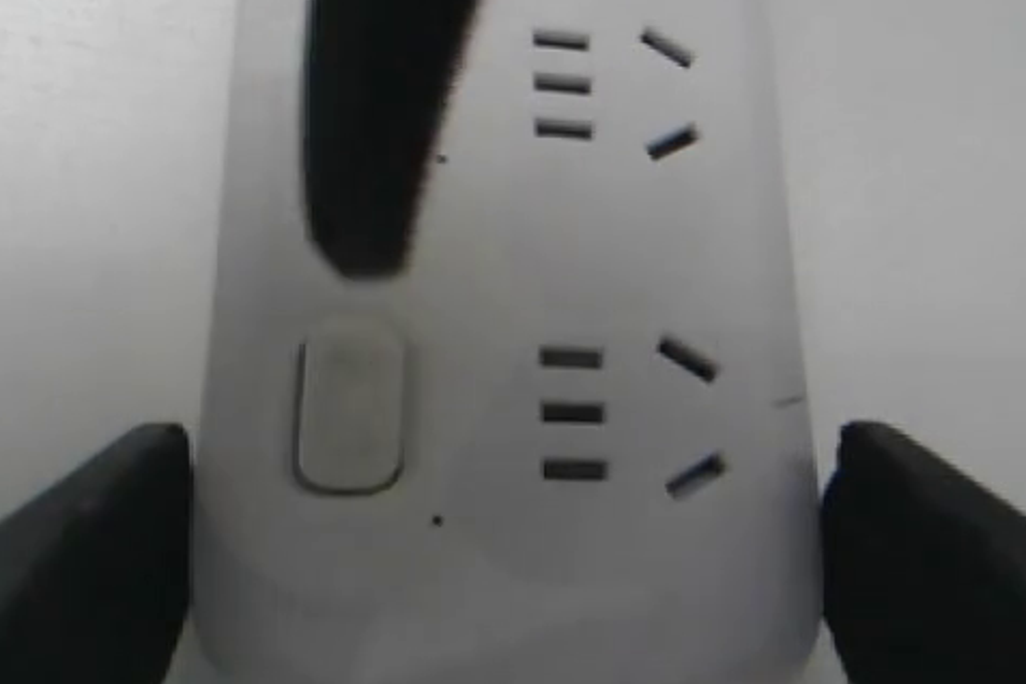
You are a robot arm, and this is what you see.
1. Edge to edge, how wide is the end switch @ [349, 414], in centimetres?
1.2cm
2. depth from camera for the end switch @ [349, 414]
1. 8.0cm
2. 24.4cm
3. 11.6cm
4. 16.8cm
3.
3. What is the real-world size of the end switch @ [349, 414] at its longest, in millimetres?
19mm
